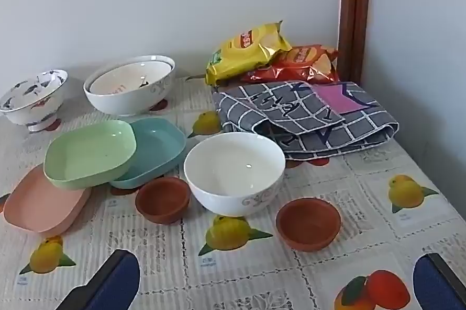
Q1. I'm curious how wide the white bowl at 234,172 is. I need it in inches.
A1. roughly 4.7 in

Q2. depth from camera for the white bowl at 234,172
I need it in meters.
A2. That's 0.420 m.

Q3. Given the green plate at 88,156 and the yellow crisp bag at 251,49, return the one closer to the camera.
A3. The green plate is the nearer one.

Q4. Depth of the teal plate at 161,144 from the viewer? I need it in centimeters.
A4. About 49.2 cm from the camera.

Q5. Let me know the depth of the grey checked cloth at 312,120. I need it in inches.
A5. About 20.1 in from the camera.

